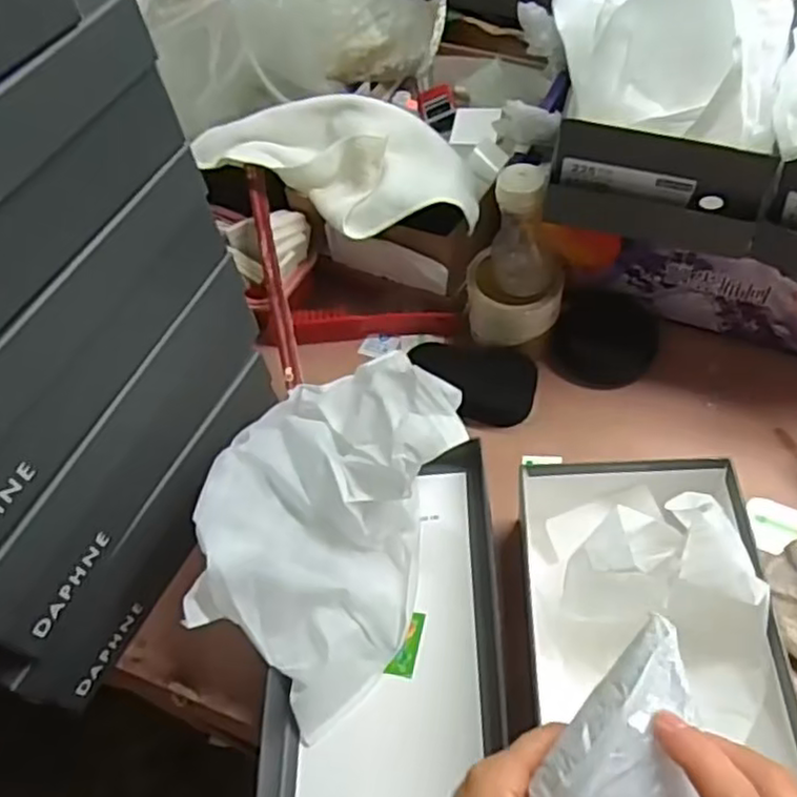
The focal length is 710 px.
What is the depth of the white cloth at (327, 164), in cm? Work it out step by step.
Opposite edges: (229, 123), (471, 234)
Actual size ~ 25.2 cm
Size in pixels = sqrt((471 - 229)**2 + (234 - 123)**2) = 266 px
Depth = focal length * actual size / size in pixels = 710 * 25.2 / 266 = 67.3 cm
